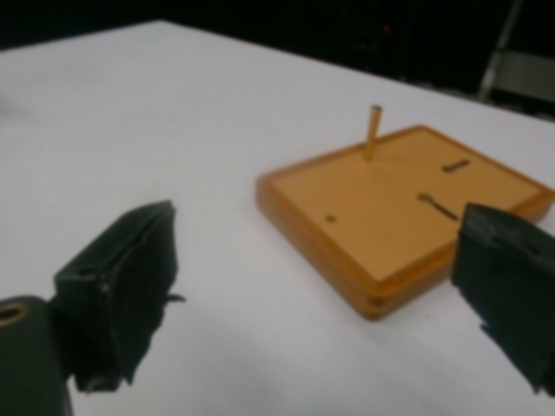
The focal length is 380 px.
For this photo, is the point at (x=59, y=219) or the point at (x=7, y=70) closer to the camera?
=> the point at (x=59, y=219)
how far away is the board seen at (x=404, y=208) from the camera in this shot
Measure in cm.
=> ~23.6 centimeters
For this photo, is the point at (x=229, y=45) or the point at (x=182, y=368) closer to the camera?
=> the point at (x=182, y=368)
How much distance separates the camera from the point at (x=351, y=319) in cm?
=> ~19.5 centimeters
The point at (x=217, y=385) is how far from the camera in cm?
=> ~16.6 centimeters
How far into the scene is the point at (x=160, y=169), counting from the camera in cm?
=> ~30.2 centimeters
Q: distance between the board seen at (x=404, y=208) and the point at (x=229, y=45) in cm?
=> ~45.7 centimeters
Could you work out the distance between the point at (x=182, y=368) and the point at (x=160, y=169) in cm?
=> ~17.5 centimeters
